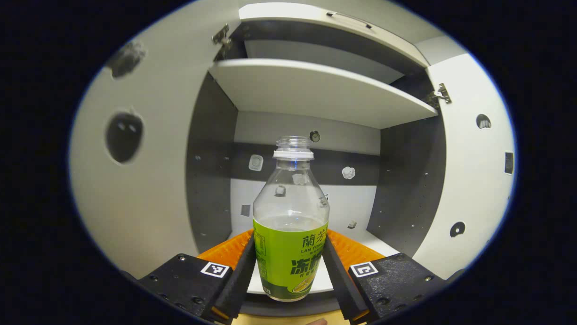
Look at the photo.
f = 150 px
I need the depth offset of the point at (x=326, y=177) relative to the point at (x=219, y=106), please.
Roughly 7.0in
I need the depth offset of the point at (x=356, y=136) relative to the point at (x=408, y=206), please.
Roughly 6.1in
Distance between the point at (x=356, y=136) and the point at (x=290, y=117) please
Roughly 8.7in
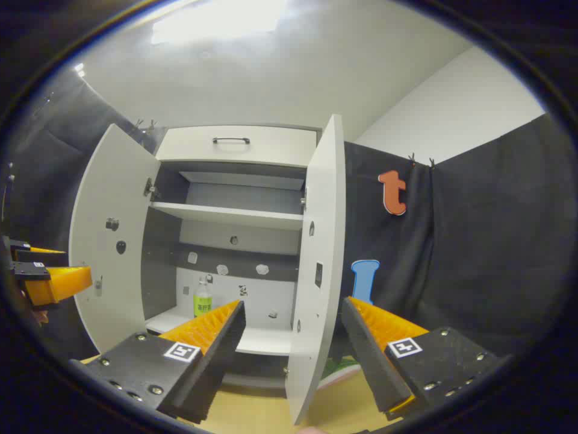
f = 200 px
I need the depth offset of the point at (x=444, y=163) relative to the point at (x=254, y=123), please.
Roughly 13.5in
I need the depth offset of the point at (x=380, y=121) relative to the point at (x=180, y=251), please.
Roughly 45.3in
Distance between the point at (x=444, y=163) and the point at (x=200, y=196) please
Roughly 54.8in
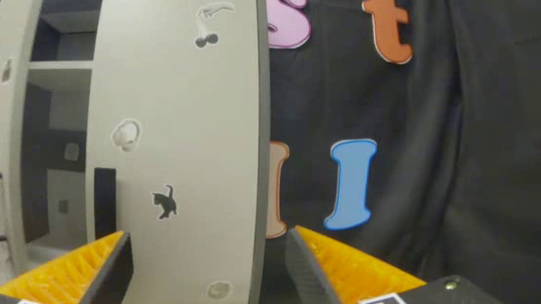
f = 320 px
I need the depth offset of the point at (x=334, y=229) relative to the point at (x=166, y=210), please.
Roughly 19.5in
Distance between the point at (x=212, y=45) and the point at (x=440, y=139) please
Roughly 34.9in
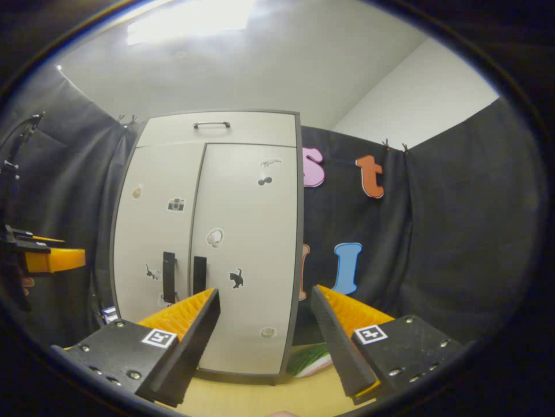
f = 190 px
I need the depth offset of the point at (x=400, y=276) relative to the point at (x=209, y=191), please.
Roughly 16.6in
Distance between the point at (x=400, y=276) and the point at (x=131, y=254) please
Roughly 49.3in
